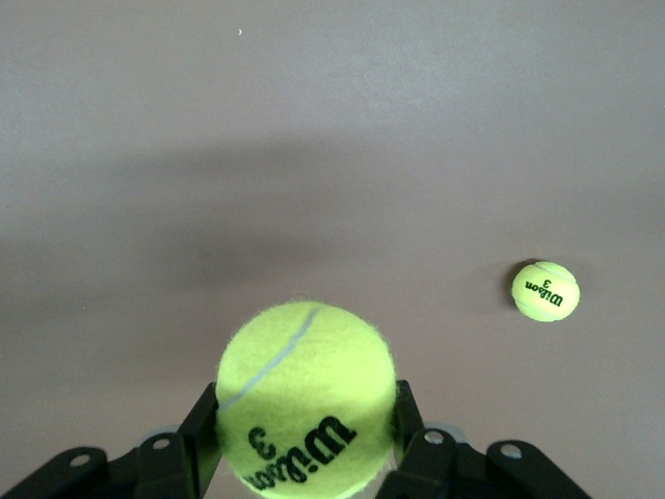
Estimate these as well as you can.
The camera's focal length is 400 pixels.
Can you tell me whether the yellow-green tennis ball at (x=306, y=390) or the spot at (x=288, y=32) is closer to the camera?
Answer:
yellow-green tennis ball at (x=306, y=390)
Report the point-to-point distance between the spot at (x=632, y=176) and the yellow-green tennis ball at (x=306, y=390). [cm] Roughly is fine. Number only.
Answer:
50
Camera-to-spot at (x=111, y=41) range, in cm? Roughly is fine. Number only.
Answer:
40
